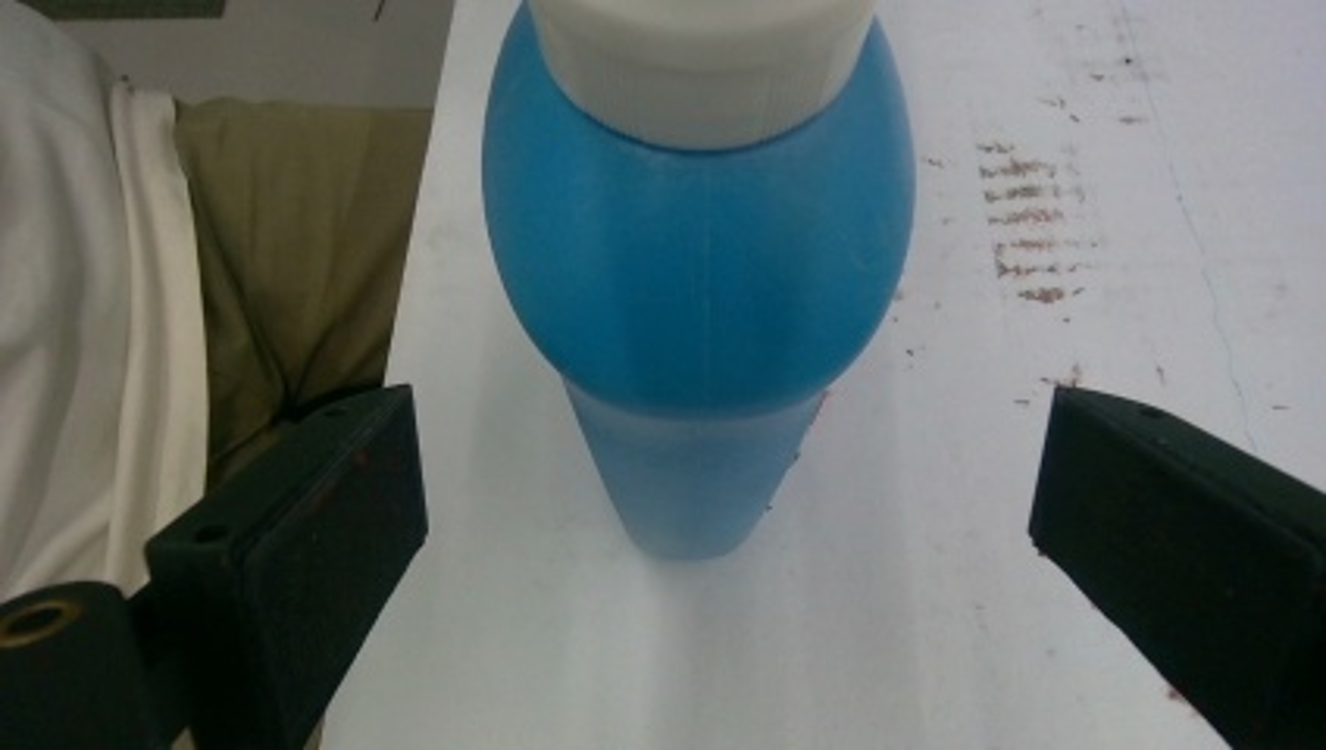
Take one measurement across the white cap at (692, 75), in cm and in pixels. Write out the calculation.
Actual span ~ 2.6 cm
Endpoints: (555, 75), (845, 75)
Span in pixels = 845 - 555 = 290 px
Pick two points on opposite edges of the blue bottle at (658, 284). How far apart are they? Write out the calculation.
Actual span ~ 4.4 cm
Endpoints: (503, 279), (894, 293)
Span in pixels = sqrt((894 - 503)**2 + (293 - 279)**2) = 391 px
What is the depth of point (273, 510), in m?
0.06
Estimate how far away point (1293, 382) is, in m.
0.23
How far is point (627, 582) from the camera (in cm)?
21.5
